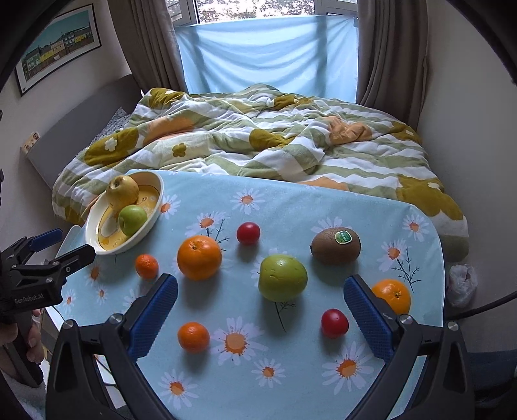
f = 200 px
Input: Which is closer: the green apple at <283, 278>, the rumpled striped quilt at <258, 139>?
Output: The green apple.
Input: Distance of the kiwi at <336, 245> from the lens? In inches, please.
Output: 8.8 in.
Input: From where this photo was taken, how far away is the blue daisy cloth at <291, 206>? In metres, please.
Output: 0.309 m.
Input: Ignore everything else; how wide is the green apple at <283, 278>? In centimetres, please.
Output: 5.2 cm.
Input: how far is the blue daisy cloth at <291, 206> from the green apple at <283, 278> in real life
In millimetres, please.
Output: 142 mm.
